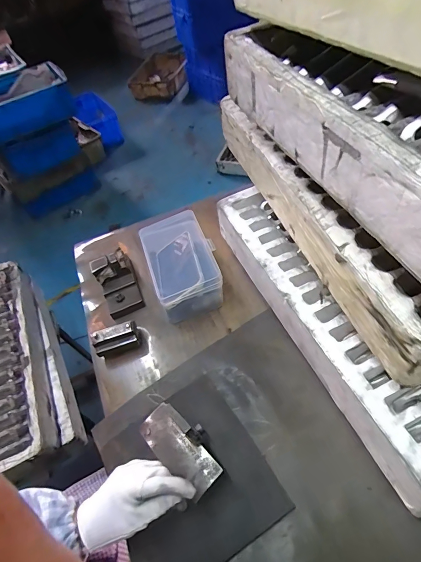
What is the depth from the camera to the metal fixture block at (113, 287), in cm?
64.2
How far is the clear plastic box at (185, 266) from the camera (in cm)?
64.3
